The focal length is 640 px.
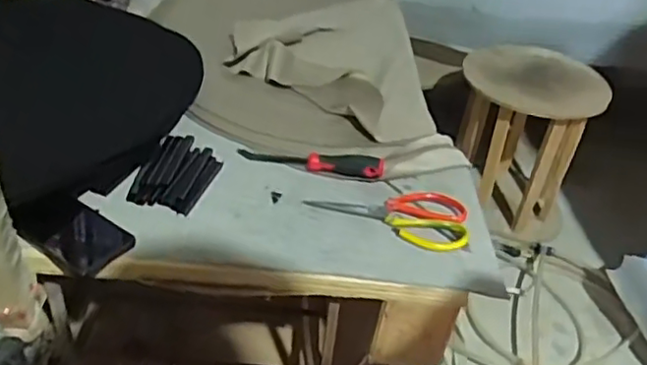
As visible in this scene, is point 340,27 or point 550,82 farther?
point 550,82

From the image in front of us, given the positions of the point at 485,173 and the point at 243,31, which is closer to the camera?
the point at 243,31

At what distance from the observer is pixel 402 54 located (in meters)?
1.25

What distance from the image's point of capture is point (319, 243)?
752 millimetres

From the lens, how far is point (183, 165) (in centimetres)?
83.2

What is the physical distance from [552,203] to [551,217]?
0.04 m

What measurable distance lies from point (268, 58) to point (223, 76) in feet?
0.26

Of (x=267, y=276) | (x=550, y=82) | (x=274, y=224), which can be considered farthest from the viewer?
(x=550, y=82)

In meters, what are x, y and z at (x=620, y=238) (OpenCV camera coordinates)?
(0.765, 0.143, 1.658)

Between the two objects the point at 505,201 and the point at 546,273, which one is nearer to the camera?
the point at 546,273

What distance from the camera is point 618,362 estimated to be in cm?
124.6

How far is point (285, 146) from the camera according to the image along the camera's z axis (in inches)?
35.77

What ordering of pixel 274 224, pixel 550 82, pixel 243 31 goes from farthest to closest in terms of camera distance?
pixel 550 82 > pixel 243 31 > pixel 274 224

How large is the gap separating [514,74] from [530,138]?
40.4 cm

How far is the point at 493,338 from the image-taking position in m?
1.25

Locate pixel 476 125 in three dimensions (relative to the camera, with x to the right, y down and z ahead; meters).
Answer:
(0.333, -0.125, 1.390)

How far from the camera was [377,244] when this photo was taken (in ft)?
2.48

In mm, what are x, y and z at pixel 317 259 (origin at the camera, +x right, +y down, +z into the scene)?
(-7, 87, 727)

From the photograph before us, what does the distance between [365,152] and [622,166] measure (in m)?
0.98

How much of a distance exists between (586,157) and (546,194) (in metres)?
0.17

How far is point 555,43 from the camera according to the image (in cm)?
167.0

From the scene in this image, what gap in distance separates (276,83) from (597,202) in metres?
1.01

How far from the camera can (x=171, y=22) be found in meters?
1.11
